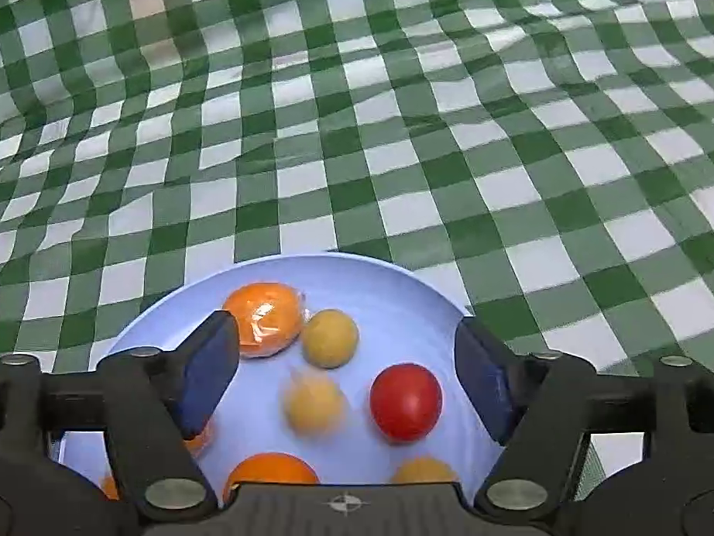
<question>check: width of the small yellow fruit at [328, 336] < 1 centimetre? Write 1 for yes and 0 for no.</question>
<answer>0</answer>
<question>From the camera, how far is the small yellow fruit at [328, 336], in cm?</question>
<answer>Looks like 25.9 centimetres.</answer>
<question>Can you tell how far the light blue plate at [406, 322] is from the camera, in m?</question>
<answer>Estimated at 0.268 metres.</answer>
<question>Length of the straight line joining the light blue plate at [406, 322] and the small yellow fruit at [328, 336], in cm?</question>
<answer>I get 3.8 centimetres.</answer>
